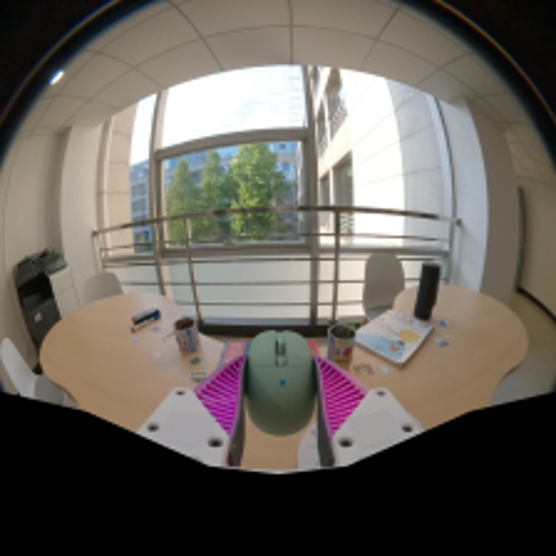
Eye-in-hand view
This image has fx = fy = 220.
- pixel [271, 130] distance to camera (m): 1.59
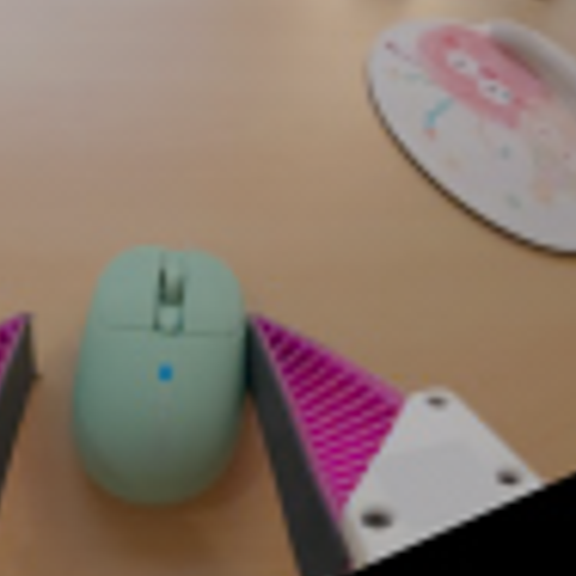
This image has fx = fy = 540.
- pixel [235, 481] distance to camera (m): 0.19
